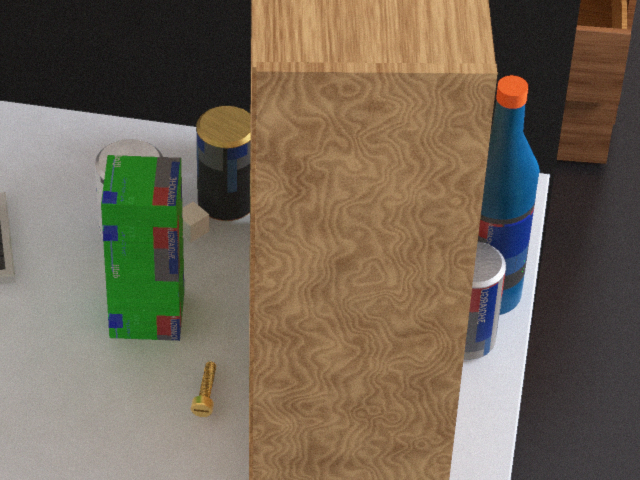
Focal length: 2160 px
Say the depth of the block at pixel (x=194, y=222).
I'd say 238 cm.

distance camera the bolt at pixel (x=203, y=399)
I'd say 221 cm.

Give the depth of the point at (x=201, y=123) relative to the camera.
Roughly 235 cm.

How much distance lies between the block at pixel (x=194, y=222) and the box at pixel (x=143, y=247), point to point?
Around 19 cm.

Give me the range from the camera to the point at (x=513, y=249).
Approximately 226 cm.

Compare the depth of the point at (x=623, y=125) and the can at pixel (x=224, y=162). Which is farther?
The point at (x=623, y=125) lies farther out.

The point at (x=178, y=294) and the point at (x=95, y=57): which of them is farther from the lens?
I'd go with the point at (x=95, y=57).

